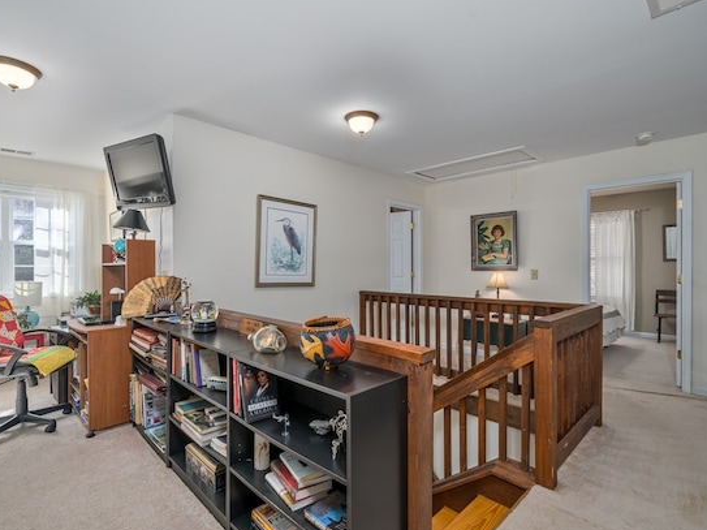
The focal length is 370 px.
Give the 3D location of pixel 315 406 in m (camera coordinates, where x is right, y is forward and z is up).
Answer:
(-0.19, 1.81, -0.70)

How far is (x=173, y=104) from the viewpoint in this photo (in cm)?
290

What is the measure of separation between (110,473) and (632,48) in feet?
13.4

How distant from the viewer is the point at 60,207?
175 inches

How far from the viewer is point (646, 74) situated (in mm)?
2529

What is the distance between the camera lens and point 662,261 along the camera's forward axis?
6380 mm

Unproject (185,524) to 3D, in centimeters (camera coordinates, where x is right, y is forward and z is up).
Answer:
(-86, 183, -131)

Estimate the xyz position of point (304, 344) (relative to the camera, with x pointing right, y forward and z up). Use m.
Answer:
(-0.21, 1.52, -0.33)

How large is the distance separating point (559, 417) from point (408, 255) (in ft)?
10.7

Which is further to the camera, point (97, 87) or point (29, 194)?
point (29, 194)

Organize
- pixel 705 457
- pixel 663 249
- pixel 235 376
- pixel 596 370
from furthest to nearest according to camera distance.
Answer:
pixel 663 249 → pixel 596 370 → pixel 705 457 → pixel 235 376

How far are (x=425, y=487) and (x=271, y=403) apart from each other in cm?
75

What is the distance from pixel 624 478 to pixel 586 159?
3.50 m

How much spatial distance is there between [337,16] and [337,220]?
2723mm

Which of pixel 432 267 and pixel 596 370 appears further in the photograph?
pixel 432 267

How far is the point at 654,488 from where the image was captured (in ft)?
6.64

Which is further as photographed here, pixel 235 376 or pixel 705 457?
pixel 705 457

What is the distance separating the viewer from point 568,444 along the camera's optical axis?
2290mm

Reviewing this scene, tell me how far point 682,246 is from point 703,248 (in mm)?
148

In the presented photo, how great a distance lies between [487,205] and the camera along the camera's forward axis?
5136 millimetres

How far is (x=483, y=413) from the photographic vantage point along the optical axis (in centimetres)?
236

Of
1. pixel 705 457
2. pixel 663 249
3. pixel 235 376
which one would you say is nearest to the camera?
pixel 235 376

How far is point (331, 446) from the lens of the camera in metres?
1.47
